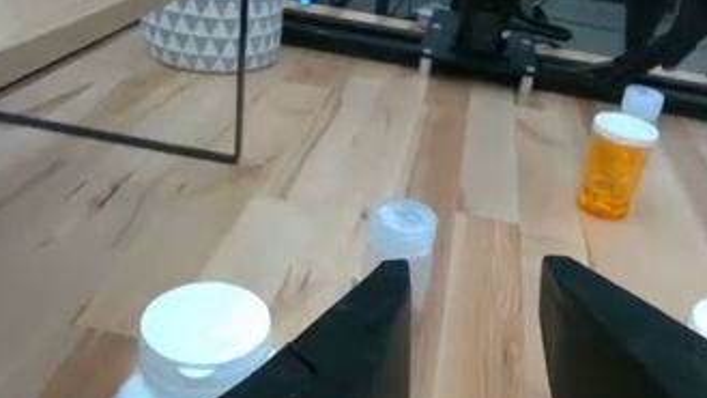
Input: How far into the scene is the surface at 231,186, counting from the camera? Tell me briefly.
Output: It's 18.5 inches away.
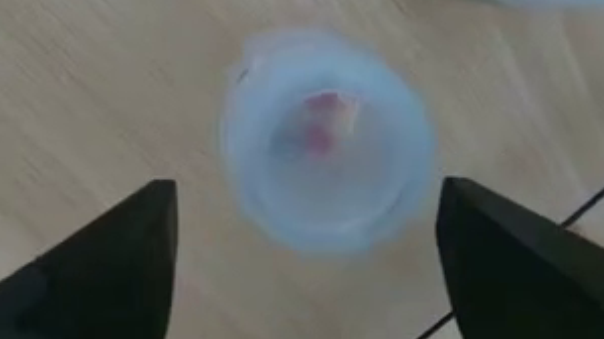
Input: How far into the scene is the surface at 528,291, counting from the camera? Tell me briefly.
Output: It's 3.2 inches away.
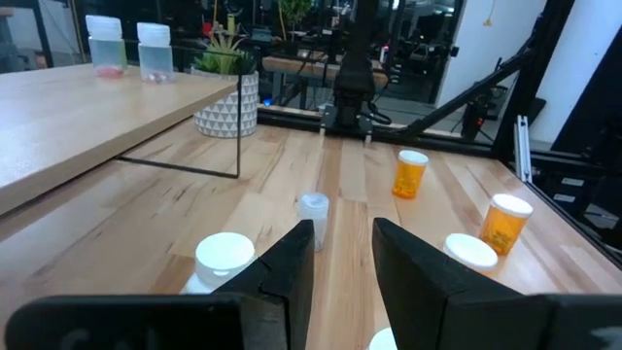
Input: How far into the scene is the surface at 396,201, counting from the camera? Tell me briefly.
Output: It's 19.1 inches away.
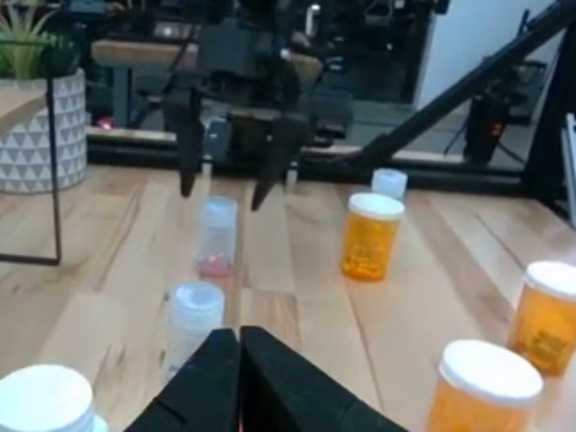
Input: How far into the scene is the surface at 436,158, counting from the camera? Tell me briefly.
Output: It's 33.0 inches away.
